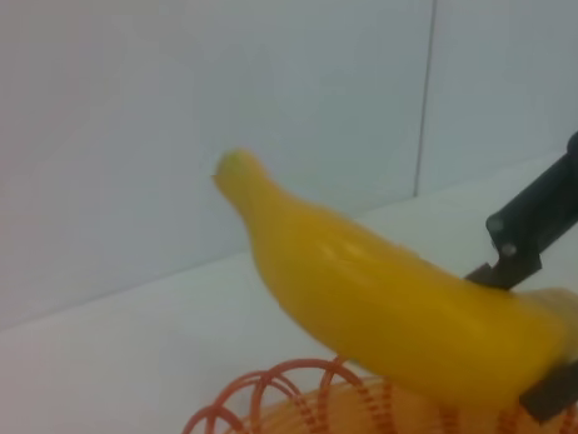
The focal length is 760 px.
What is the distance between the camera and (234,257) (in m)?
0.54

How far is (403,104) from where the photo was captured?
624 millimetres

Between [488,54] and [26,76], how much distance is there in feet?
1.44

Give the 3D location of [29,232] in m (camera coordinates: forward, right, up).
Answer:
(0.423, -0.142, -0.008)

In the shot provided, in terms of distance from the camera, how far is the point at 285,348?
0.42m

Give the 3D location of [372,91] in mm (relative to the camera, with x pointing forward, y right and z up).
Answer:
(590, 64, 97)

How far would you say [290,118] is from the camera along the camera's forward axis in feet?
1.76

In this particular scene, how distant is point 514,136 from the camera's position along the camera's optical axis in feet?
2.53

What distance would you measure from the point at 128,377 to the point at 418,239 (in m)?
0.27

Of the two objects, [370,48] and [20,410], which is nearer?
[20,410]

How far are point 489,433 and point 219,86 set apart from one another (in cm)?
27.2

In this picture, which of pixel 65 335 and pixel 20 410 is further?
pixel 65 335

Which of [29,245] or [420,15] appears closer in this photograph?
[29,245]

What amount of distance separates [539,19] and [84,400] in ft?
1.87

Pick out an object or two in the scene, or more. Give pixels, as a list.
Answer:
- banana (399, 309)

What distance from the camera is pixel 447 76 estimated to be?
65.6cm

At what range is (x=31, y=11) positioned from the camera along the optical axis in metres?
0.39

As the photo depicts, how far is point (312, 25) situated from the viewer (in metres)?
0.52
